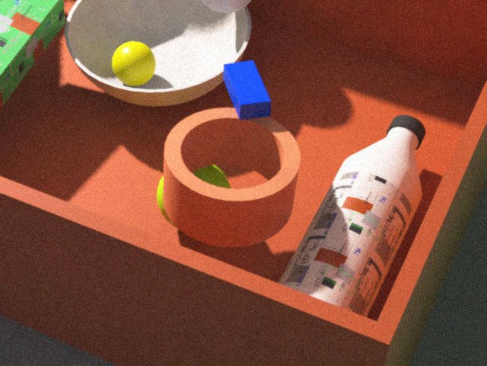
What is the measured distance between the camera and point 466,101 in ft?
3.047

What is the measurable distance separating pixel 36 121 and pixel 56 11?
0.326 ft

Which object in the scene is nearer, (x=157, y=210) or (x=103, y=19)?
(x=157, y=210)

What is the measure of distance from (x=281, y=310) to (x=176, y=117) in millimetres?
354

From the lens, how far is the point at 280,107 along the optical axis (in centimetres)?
92.6

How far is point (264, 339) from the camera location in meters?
0.637

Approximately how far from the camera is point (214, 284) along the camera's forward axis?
2.020 ft

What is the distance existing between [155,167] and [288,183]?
0.187 meters

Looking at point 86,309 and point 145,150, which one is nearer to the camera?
point 86,309

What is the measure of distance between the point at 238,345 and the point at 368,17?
39.6 cm

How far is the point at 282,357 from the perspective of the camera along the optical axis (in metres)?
0.643

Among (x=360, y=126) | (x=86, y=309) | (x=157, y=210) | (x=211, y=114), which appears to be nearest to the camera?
(x=86, y=309)

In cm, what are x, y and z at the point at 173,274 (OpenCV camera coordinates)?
(-4.3, 5.6, 62.8)

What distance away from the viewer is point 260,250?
826mm

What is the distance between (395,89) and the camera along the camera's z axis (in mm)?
940

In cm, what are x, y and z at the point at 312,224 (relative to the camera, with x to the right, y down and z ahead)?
(5.2, 3.1, 77.6)

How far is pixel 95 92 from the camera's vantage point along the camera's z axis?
941mm
